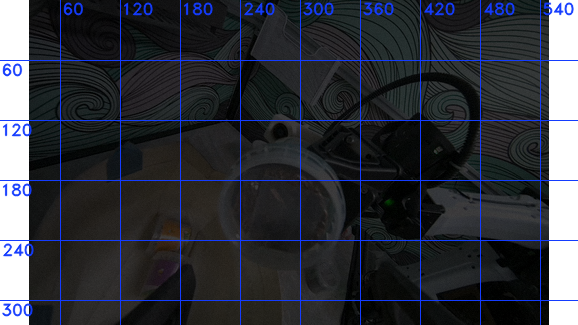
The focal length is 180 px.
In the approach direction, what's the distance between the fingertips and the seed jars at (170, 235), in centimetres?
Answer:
19.5 centimeters
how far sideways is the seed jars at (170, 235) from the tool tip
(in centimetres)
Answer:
left 22.3 centimeters
